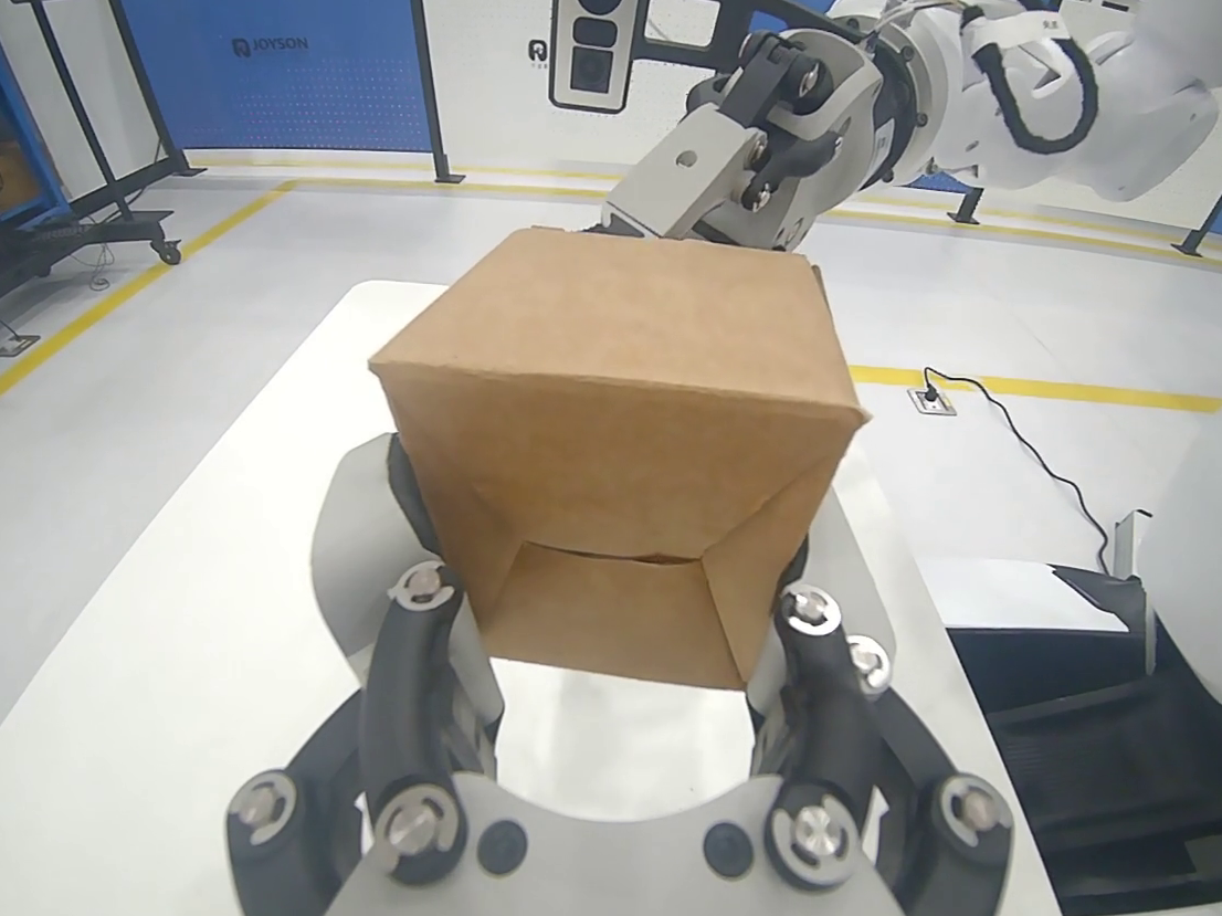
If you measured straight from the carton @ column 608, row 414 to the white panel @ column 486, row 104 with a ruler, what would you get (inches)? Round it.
127 in
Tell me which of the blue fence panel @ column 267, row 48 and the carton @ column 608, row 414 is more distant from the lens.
the blue fence panel
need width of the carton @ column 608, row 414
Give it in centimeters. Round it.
7 cm
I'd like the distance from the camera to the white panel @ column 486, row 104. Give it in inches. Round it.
103 in
